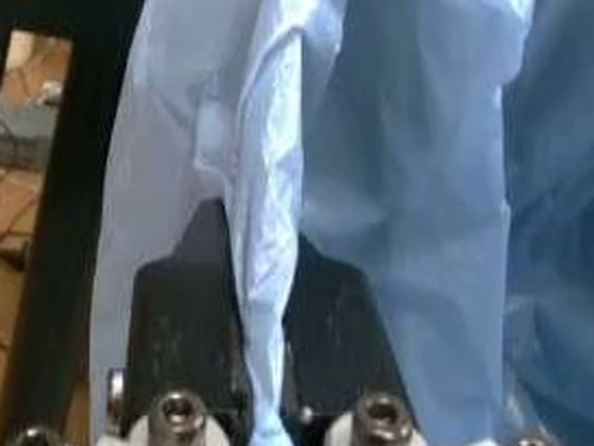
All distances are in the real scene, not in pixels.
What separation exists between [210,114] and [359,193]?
3.7 cm

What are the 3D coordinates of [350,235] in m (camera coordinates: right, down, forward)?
(0.011, 0.002, 0.150)

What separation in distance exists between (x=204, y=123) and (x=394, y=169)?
0.130 feet

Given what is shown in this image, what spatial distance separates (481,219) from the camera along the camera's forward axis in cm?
14.7

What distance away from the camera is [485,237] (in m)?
0.150

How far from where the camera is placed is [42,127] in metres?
1.570

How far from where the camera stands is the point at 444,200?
14.5 centimetres

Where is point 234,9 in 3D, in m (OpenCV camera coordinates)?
(-0.011, -0.028, 0.124)

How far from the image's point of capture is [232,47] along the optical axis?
0.124m

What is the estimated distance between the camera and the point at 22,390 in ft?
1.405

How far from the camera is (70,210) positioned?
0.390 m

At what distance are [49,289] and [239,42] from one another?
31.7 centimetres

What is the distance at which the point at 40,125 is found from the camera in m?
1.568

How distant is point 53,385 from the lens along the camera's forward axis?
0.429m

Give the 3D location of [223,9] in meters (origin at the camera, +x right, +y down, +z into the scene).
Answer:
(-0.013, -0.028, 0.125)
